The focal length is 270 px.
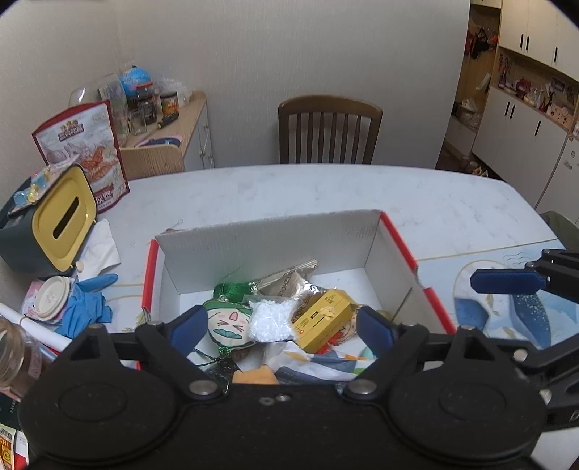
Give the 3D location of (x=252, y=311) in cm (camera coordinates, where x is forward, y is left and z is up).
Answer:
(28.3, 3.4, -6.9)

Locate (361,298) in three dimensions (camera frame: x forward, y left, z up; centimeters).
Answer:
(34.9, -10.4, -6.9)

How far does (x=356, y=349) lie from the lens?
0.298 metres

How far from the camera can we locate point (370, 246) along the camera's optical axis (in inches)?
13.97

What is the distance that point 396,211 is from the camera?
1.611 feet

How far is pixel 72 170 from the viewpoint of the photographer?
344 millimetres

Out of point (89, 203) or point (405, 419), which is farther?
point (89, 203)

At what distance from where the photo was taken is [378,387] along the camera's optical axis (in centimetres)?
5.9

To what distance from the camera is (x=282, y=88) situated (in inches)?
39.48

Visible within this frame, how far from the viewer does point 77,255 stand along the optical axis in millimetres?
381

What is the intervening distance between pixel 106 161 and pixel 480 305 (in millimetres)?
718

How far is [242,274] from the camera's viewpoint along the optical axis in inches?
13.54

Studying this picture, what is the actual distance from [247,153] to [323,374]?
113.7 centimetres

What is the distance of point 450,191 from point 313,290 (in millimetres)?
485

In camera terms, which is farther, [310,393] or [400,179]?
[400,179]

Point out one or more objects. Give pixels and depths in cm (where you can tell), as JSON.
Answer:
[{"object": "blue patterned placemat", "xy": [514, 307]}, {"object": "white cardboard box", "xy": [261, 237], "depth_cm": 31.0}, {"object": "green tassel", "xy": [232, 289], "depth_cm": 34.1}, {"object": "cartoon-face charm", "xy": [228, 324], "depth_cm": 25.8}, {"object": "foil packet", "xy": [284, 285], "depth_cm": 31.7}, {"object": "yellow carton", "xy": [324, 318], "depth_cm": 27.0}]

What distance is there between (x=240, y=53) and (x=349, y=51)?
17.87 inches

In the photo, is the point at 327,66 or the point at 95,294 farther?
the point at 327,66
